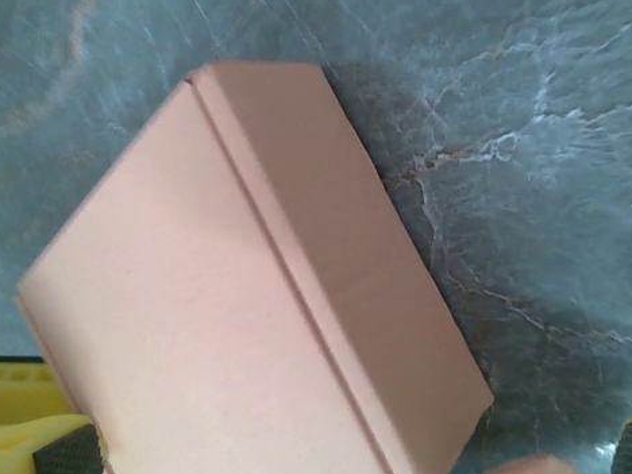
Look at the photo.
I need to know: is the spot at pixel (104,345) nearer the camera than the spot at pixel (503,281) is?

no

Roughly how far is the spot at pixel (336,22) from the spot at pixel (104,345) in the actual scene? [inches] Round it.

roughly 5 inches

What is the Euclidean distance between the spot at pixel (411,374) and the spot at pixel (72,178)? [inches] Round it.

roughly 8 inches

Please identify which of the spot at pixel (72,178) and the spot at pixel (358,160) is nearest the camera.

the spot at pixel (358,160)

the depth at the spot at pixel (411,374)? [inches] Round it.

roughly 5 inches

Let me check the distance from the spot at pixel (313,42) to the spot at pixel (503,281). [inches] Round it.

roughly 3 inches

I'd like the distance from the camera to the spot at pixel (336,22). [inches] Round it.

roughly 5 inches

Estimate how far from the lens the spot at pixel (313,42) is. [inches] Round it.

roughly 6 inches

